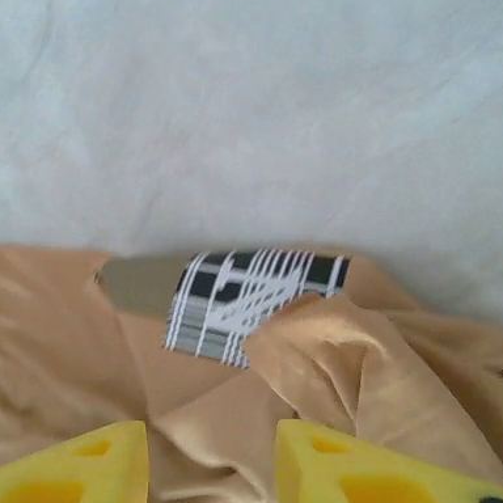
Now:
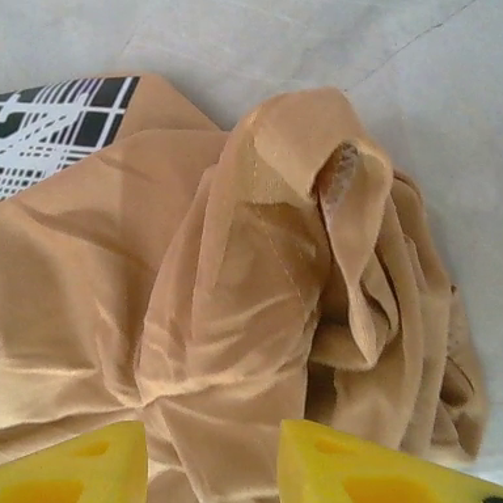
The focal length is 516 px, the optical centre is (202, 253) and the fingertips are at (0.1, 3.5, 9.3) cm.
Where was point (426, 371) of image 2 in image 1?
out of view
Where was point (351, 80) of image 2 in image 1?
out of view
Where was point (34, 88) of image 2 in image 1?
[244, 254]
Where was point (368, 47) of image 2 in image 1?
out of view
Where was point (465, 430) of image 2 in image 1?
out of view
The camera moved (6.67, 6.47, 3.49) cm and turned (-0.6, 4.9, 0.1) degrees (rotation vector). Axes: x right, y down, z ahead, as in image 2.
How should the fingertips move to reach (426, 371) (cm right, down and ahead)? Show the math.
Same point in image 1: out of view, so can't triangulate
Estimated depth ≈ 13.4 cm
Right of the camera = (x − centre x) × depth ÷ focal length = (426 − 202) × 13.4 ÷ 516 = 5.8 cm
Down from the camera = (y − centre y) × depth ÷ focal length = (371 − 253) × 13.4 ÷ 516 = 3.1 cm
Offset = (right, down, depth) − fingertips = (5.8, 3.1, 13.4) − (0.1, 3.5, 9.3) = (5.7, -0.4, 4.1) cm
Between the fingers? no
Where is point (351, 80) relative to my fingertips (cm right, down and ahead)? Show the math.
Same point in image 1: out of view, so can't triangulate
Estimated depth ≈ 16.0 cm
Right of the camera = (x − centre x) × depth ÷ focal length = (351 − 202) × 16.0 ÷ 516 = 4.6 cm
Down from the camera = (y − centre y) × depth ÷ focal length = (80 − 253) × 16.0 ÷ 516 = -5.4 cm
Offset = (right, down, depth) − fingertips = (4.6, -5.4, 16.0) − (0.1, 3.5, 9.3) = (4.5, -8.9, 6.7) cm
Between the fingers? no
